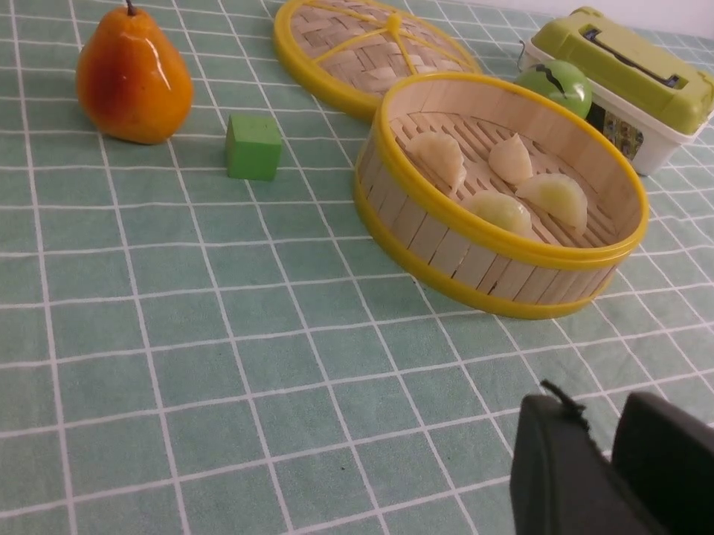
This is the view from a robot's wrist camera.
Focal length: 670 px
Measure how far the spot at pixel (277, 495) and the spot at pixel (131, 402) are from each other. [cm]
Roughly 9.1 cm in a straight line.
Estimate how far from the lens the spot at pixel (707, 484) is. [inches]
I'd say 3.6 in.
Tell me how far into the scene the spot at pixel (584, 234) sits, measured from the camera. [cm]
53.3 cm from the camera.
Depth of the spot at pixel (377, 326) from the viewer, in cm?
Looks like 44.9 cm.
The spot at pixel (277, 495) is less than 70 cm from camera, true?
Yes.
